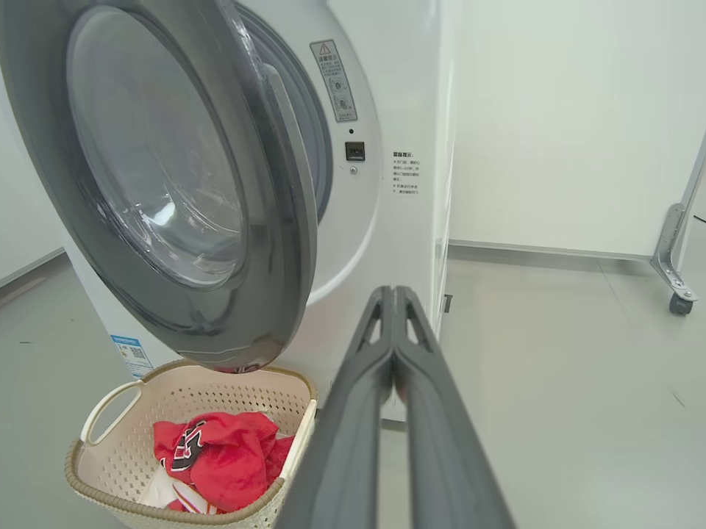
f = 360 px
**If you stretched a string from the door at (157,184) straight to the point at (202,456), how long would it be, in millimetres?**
368 millimetres.

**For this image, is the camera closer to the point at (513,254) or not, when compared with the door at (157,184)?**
No.

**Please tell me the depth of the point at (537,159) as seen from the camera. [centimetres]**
89 centimetres.

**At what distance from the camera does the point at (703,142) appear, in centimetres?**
76 centimetres.

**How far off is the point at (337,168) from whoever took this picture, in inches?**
17 inches.

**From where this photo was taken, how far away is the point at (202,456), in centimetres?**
44 centimetres.

